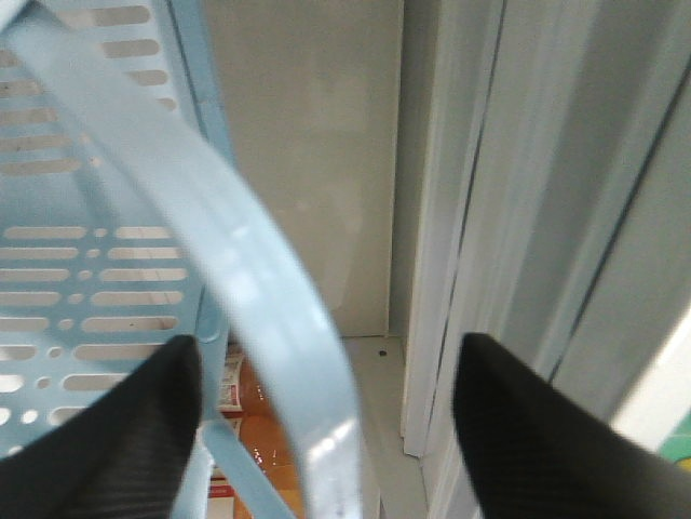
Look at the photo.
Q: Of the spot at pixel [610, 377] and the smooth curved handle at [248, 282], which has the smaller depth?
A. the smooth curved handle at [248, 282] B. the spot at pixel [610, 377]
A: A.
Q: Of the spot at pixel [53, 125] and the spot at pixel [270, 91], which has the smaller depth?
A. the spot at pixel [53, 125] B. the spot at pixel [270, 91]
A: A.
Q: Of the spot at pixel [124, 70] and the spot at pixel [629, 52], which has the smaller depth?
A. the spot at pixel [629, 52] B. the spot at pixel [124, 70]
A: A.
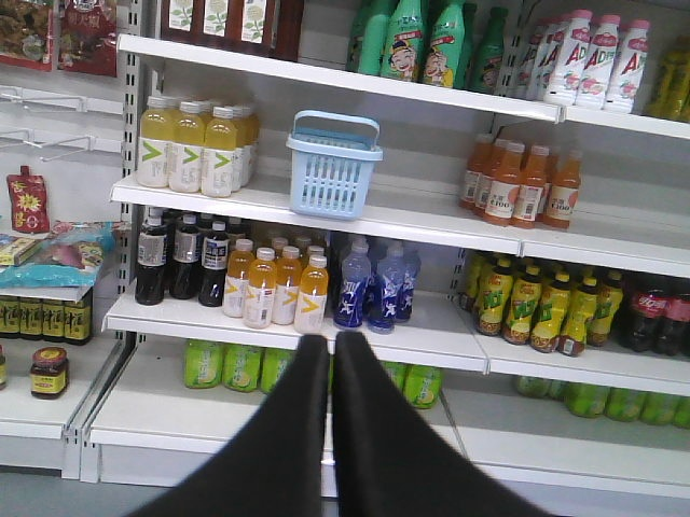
Q: Of the light blue basket at [323, 183] and the spot at pixel [656, 153], which has the smaller depth?
A. the light blue basket at [323, 183] B. the spot at pixel [656, 153]
A: A.
Q: Of the spot at pixel [388, 493] and the spot at pixel [534, 383], which has the smaller depth?
A. the spot at pixel [388, 493] B. the spot at pixel [534, 383]
A: A.
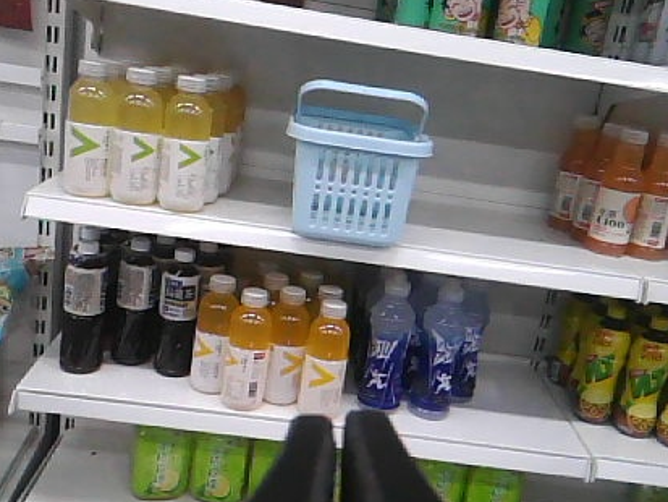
Q: Of the spot at pixel [162, 85] and the spot at pixel [482, 499], which has the smaller depth?
A. the spot at pixel [482, 499] B. the spot at pixel [162, 85]
A: B.
